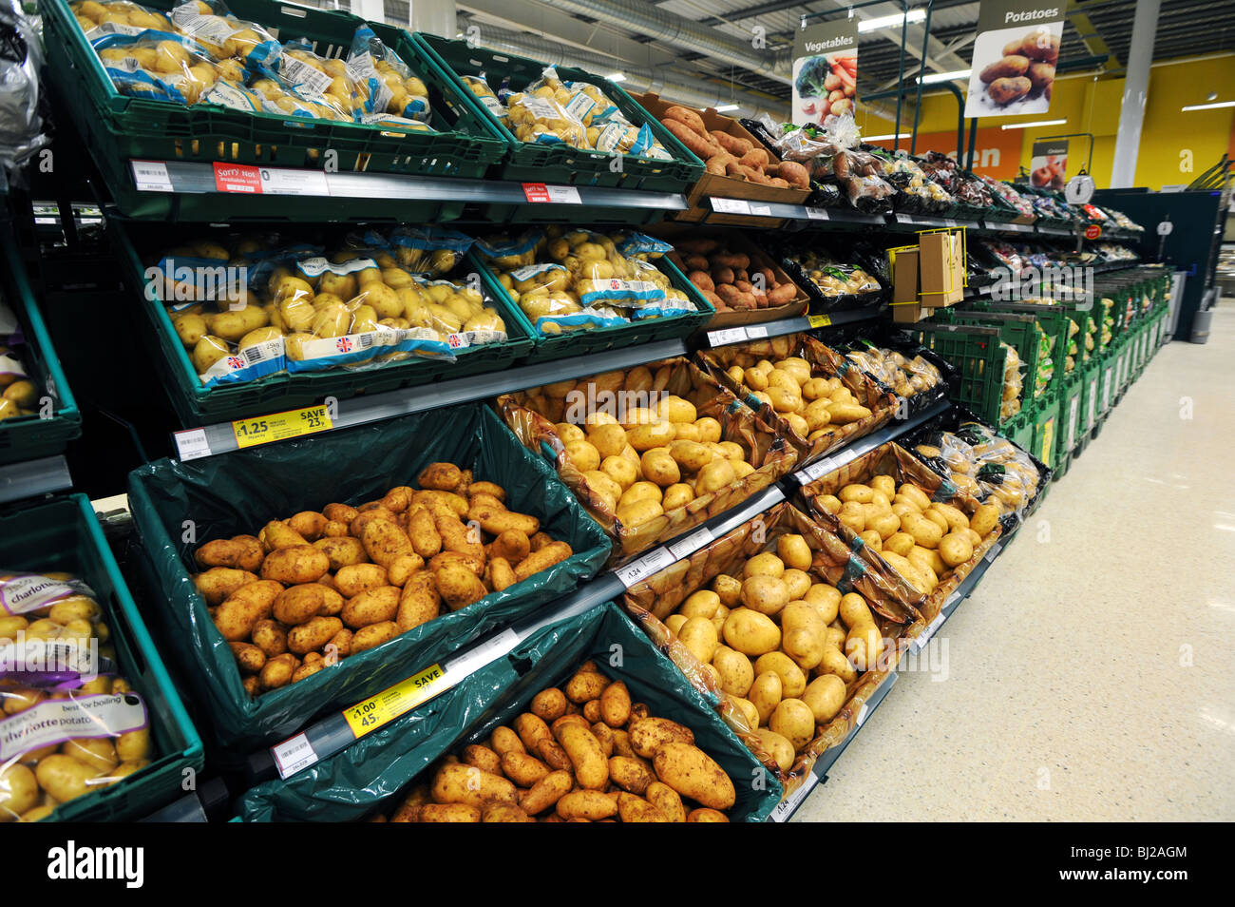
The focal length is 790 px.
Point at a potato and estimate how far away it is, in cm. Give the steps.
Location: (470, 786)
Edges: (433, 782), (514, 791)
Size in the image = √((514 - 433)² + (791 - 782)²) = 81 px
Physical size ≈ 9.0 cm
Distance from the camera = focal length × physical size / size in the image = 790 × 9.0 / 81 = 87.8 cm
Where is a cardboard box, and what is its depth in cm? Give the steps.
Location: (725, 182)
Edges: (649, 91), (774, 226)
Size in the image = √((774 - 649)² + (226 - 91)²) = 184 px
Physical size ≈ 35.4 cm
Distance from the camera = focal length × physical size / size in the image = 790 × 35.4 / 184 = 152.0 cm
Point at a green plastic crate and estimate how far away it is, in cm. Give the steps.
Location: (505, 707)
Edges: (238, 803), (694, 688)
Size in the image = √((694 - 238)² + (803 - 688)²) = 470 px
Physical size ≈ 56.0 cm
Distance from the camera = focal length × physical size / size in the image = 790 × 56.0 / 470 = 94.1 cm
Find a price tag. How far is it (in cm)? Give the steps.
Location: (394, 701)
Edges: (347, 725), (445, 672)
Size in the image = √((445 - 347)² + (725 - 672)²) = 111 px
Physical size ≈ 12.3 cm
Distance from the camera = focal length × physical size / size in the image = 790 × 12.3 / 111 = 87.5 cm
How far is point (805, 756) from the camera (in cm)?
105.9
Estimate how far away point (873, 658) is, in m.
1.250
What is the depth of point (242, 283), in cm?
98.5
